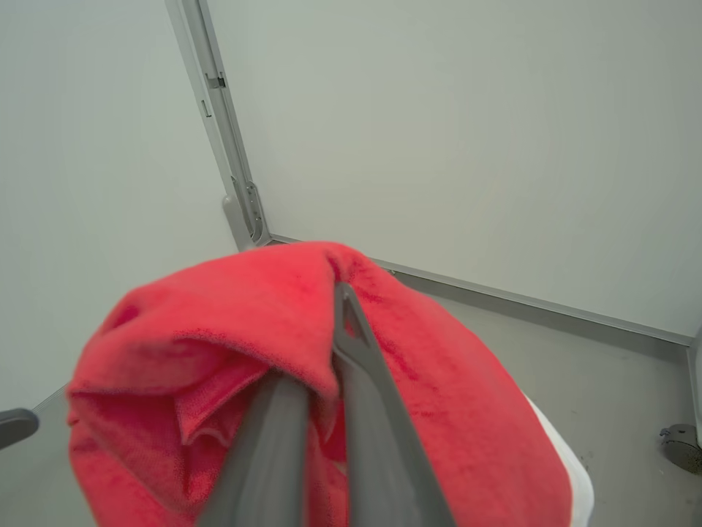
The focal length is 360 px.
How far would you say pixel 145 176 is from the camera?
674 millimetres

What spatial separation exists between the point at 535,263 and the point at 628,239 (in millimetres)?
139

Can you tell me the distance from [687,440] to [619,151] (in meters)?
0.406

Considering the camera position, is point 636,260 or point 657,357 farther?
point 657,357

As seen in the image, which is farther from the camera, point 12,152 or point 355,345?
point 12,152

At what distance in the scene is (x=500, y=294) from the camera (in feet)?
2.489

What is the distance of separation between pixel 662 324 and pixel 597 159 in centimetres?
30.6

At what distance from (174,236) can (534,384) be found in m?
0.769

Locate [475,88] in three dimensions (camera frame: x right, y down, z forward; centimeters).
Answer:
(19.4, -27.3, 57.8)

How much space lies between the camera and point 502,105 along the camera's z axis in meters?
0.573

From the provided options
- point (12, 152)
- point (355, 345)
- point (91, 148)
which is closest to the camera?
point (355, 345)

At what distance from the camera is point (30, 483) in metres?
0.548

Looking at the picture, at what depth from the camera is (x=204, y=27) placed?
75.2cm

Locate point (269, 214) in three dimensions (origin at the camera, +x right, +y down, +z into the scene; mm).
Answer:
(-229, -139, 995)

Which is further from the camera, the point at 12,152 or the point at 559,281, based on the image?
the point at 559,281

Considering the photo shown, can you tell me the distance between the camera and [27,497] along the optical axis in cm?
52.8

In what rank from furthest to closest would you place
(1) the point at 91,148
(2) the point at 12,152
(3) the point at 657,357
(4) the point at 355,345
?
(3) the point at 657,357 → (1) the point at 91,148 → (2) the point at 12,152 → (4) the point at 355,345

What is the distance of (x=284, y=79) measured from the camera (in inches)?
29.09

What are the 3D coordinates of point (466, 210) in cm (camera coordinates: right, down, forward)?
(21.5, -9.9, 69.8)

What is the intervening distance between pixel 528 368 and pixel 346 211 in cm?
48.4

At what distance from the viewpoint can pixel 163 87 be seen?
661mm

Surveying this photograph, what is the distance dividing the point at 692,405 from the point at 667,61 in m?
0.515

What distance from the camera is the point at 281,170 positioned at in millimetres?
882
